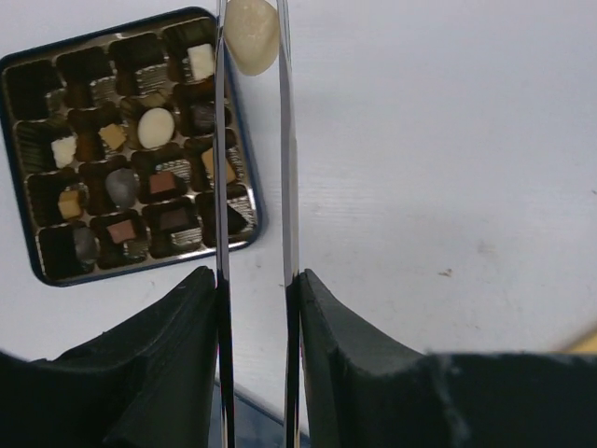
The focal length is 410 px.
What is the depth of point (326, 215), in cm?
35.0
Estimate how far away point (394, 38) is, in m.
0.344
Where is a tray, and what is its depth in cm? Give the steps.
Location: (78, 86)
Endpoints: (99, 32), (148, 268)
Size in pixels = sqrt((148 - 99)**2 + (268 - 32)**2) = 241 px
Physical size ~ 18.4 cm
Depth = focal length * physical size / size in pixels = 410 * 18.4 / 241 = 31.3 cm
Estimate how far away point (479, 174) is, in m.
0.340
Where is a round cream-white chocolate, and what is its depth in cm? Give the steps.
Location: (251, 28)
Endpoints: (225, 37), (278, 37)
Size in pixels = 278 - 225 = 53 px
Physical size ~ 2.0 cm
Depth = focal length * physical size / size in pixels = 410 * 2.0 / 53 = 15.5 cm
